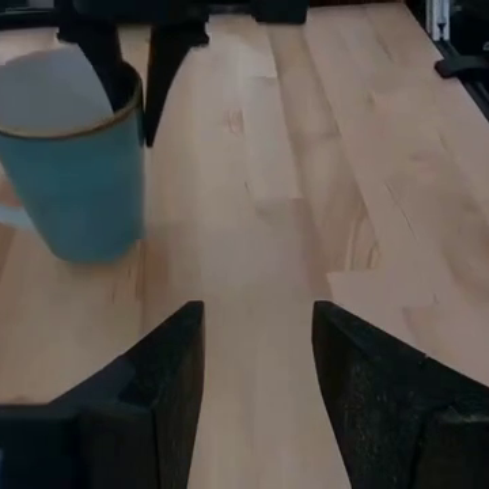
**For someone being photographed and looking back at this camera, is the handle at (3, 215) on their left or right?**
right

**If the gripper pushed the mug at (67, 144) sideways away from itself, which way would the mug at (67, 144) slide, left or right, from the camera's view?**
left

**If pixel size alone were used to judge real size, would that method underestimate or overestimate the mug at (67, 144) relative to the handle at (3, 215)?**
overestimate

